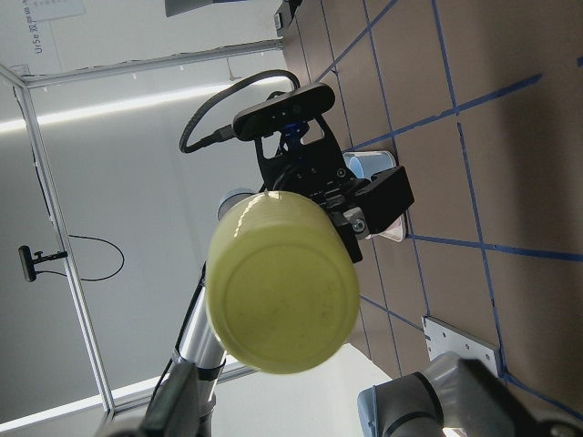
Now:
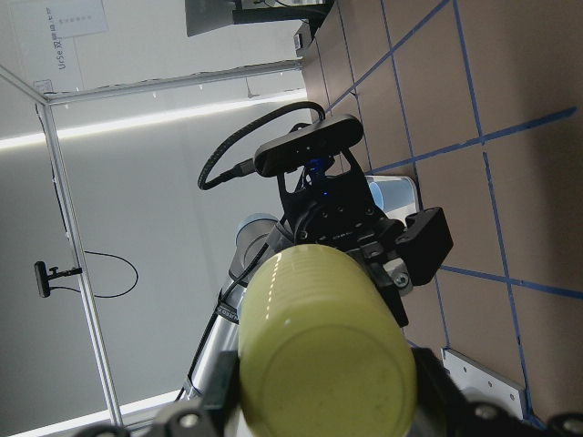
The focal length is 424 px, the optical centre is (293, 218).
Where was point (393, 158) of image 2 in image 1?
[374, 134]
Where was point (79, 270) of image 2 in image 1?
[64, 254]
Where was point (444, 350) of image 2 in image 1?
[425, 318]
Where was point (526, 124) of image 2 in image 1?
[497, 92]
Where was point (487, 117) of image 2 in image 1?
[461, 88]
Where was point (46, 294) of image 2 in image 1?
[32, 278]
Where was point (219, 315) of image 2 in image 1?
[205, 284]
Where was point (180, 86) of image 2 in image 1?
[161, 68]
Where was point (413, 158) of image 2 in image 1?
[392, 133]
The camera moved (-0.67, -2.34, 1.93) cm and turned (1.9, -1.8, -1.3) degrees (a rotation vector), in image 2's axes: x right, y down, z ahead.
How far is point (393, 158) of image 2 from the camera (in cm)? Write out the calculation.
Same point in image 1: (374, 134)
Lens distortion: small
With the camera's turn undone = (374, 134) rotated by (-1.9, 1.8, 1.3) degrees = (389, 150)
Shift in y = 150 - 158 = -8 px, too small to triangulate
Estimated depth ≈ 102.0 cm
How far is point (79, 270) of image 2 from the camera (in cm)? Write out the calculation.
Same point in image 1: (64, 254)
Lens distortion: small
With the camera's turn undone = (64, 254) rotated by (-1.9, 1.8, 1.3) degrees = (79, 263)
Shift in y = 263 - 270 = -7 px, too small to triangulate
Estimated depth ≈ 146.4 cm
